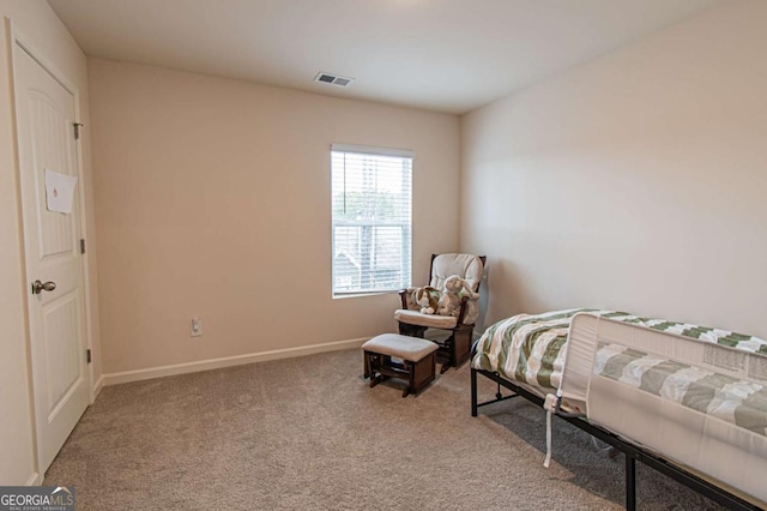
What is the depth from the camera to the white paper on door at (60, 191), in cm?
229.5
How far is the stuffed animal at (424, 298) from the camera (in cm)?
366.0
